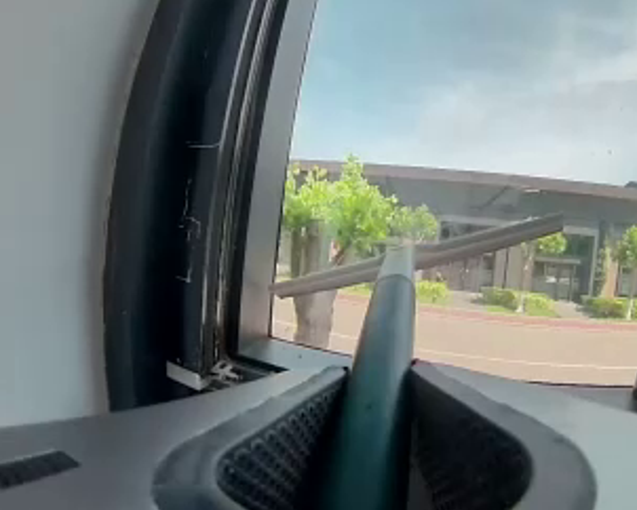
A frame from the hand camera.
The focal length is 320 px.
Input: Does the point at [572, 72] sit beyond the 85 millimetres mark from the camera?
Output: yes
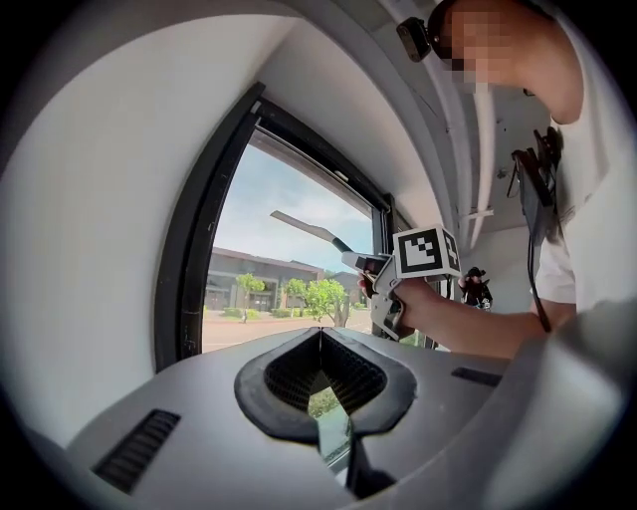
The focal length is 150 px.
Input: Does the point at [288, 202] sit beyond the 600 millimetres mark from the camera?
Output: no
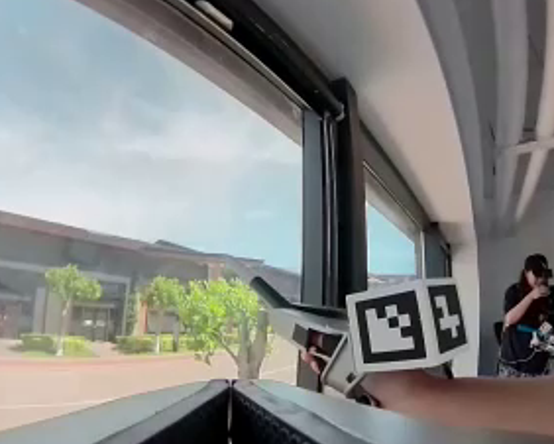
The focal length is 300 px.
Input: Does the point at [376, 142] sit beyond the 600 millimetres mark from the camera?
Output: yes
